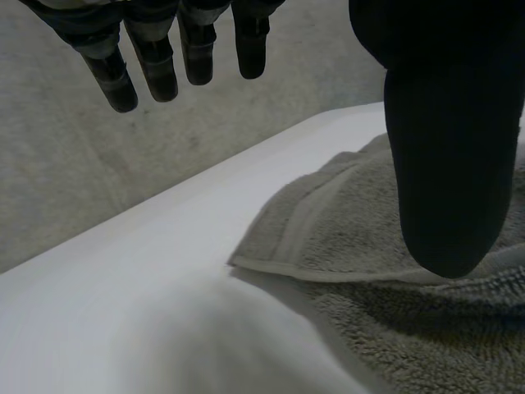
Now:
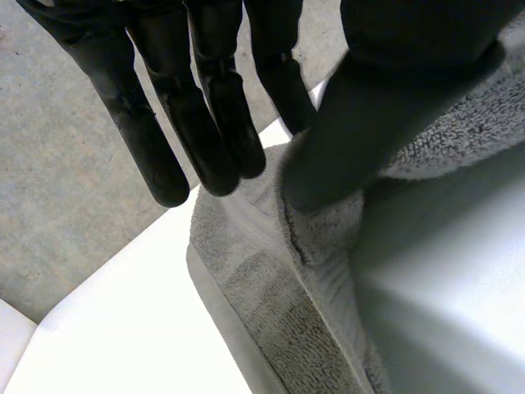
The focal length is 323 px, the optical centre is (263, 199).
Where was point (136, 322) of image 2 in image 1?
out of view
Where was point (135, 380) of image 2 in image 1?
out of view
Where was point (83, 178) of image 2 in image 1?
out of view
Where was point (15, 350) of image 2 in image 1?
out of view
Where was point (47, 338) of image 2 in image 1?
out of view
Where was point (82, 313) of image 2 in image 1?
out of view
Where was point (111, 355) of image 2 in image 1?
out of view
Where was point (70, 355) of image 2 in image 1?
out of view
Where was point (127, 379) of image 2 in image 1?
out of view
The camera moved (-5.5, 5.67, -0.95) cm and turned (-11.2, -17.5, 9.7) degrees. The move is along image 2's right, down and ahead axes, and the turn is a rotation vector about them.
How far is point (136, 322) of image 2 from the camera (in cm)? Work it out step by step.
In image 1: out of view, so can't triangulate
Depth by eye ≈ 34.2 cm
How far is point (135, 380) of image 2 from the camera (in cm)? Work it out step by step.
In image 1: out of view, so can't triangulate
Depth by eye ≈ 26.0 cm
